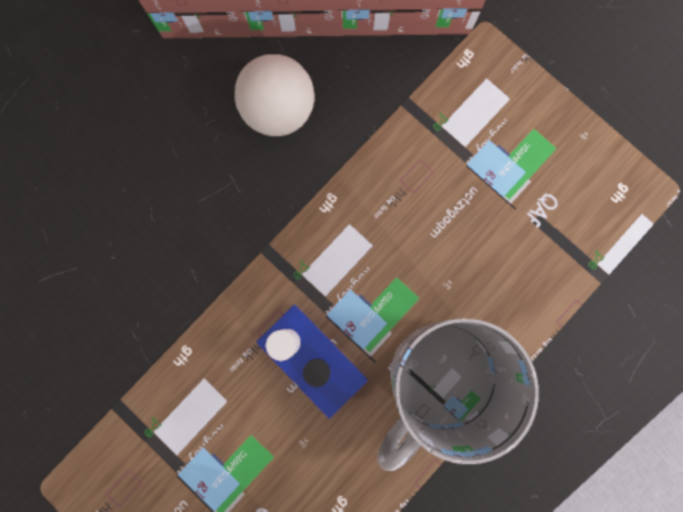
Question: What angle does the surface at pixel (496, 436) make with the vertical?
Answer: 2 degrees

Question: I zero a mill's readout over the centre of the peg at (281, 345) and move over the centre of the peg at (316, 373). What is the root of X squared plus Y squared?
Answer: 30 mm

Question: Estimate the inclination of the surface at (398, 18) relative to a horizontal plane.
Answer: 90 degrees

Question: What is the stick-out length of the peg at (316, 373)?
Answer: 8 mm

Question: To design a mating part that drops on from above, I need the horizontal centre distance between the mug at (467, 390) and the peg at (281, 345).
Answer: 114 mm

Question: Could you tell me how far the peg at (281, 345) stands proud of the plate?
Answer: 38 mm

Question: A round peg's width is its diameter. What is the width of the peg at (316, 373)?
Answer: 19 mm

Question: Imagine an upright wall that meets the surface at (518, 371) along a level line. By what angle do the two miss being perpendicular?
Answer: 88 degrees

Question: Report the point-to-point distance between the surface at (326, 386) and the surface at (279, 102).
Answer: 200 mm

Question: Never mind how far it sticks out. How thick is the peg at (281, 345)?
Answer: 19 mm

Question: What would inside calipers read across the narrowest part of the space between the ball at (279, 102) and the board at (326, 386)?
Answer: 123 mm

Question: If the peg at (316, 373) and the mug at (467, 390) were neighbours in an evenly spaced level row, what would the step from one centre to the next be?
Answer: 90 mm

